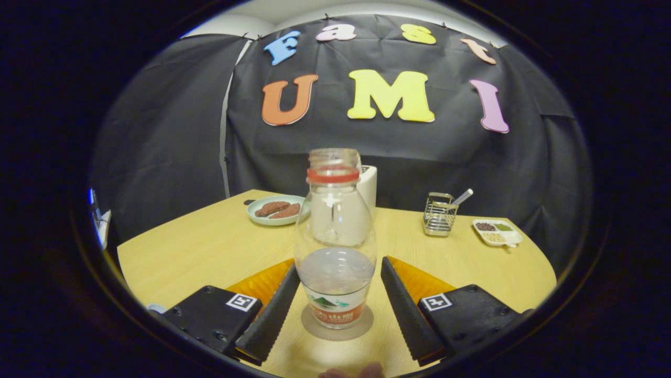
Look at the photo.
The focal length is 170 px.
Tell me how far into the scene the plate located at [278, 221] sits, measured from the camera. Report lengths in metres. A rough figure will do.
about 0.42 metres
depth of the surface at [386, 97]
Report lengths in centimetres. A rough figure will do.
about 57 centimetres
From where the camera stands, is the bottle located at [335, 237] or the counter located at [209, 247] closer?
the bottle
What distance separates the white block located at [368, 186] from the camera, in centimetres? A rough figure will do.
about 38 centimetres
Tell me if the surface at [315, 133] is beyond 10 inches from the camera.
yes
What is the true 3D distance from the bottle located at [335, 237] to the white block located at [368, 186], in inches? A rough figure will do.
about 11 inches
